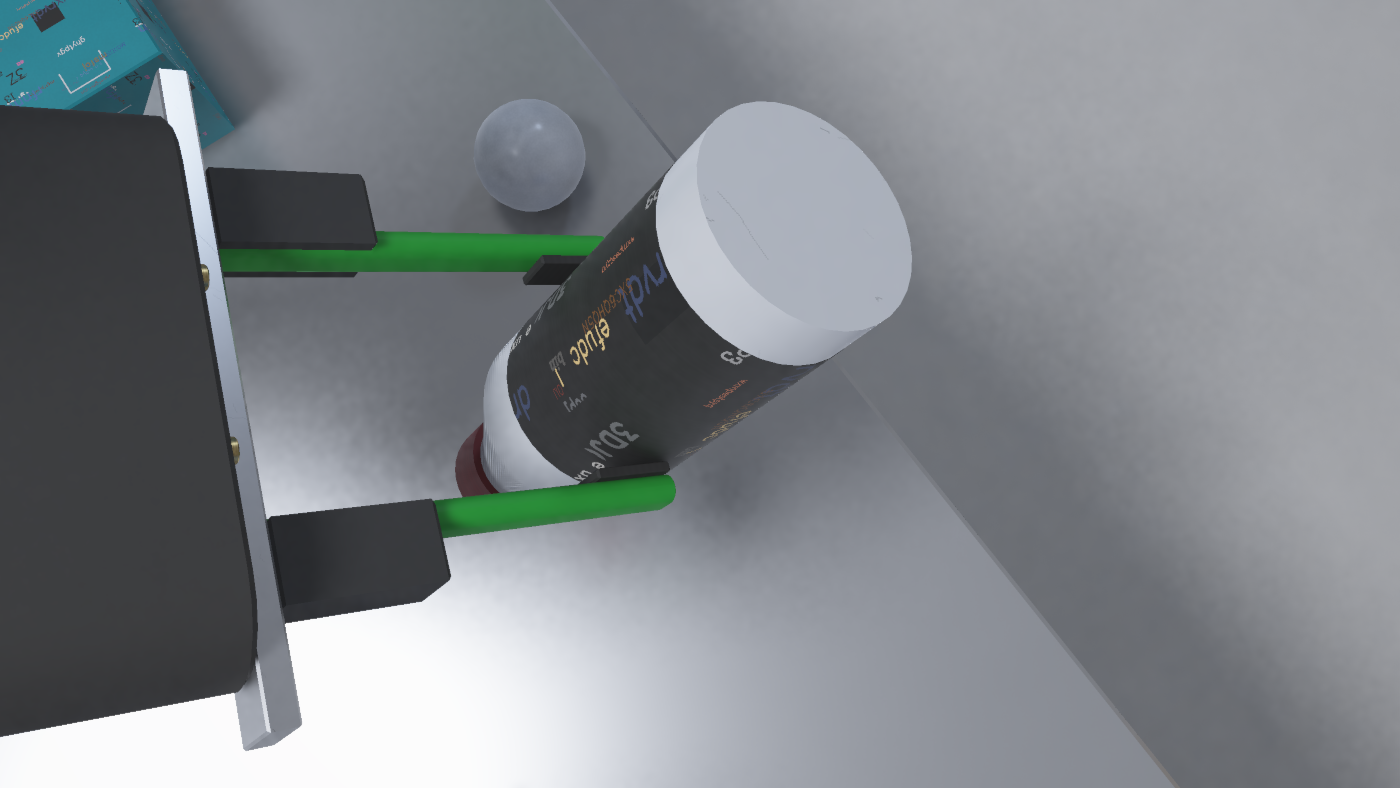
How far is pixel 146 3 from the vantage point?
49.0 cm

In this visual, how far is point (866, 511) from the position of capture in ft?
1.56

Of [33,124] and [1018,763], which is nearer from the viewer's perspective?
[33,124]

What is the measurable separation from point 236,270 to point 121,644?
0.08 meters

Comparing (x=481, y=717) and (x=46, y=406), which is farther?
(x=481, y=717)

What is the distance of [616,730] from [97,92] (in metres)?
0.29

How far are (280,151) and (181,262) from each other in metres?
0.30

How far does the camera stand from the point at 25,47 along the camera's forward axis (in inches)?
17.24

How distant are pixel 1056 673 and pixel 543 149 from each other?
0.896 feet

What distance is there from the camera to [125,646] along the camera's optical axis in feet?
0.64

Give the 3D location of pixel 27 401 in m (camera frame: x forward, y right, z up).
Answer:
(0.198, -0.108, -0.001)

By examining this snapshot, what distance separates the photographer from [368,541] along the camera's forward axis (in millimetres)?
229

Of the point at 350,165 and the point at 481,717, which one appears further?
the point at 350,165

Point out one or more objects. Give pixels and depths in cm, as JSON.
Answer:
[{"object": "ball", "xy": [529, 155], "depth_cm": 45.9}]

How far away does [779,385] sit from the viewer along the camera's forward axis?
9.63 inches

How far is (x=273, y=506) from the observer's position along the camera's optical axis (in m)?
0.48

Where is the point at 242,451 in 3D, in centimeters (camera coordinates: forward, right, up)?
(22.2, -8.2, -1.0)

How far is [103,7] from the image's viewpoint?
44.1 centimetres
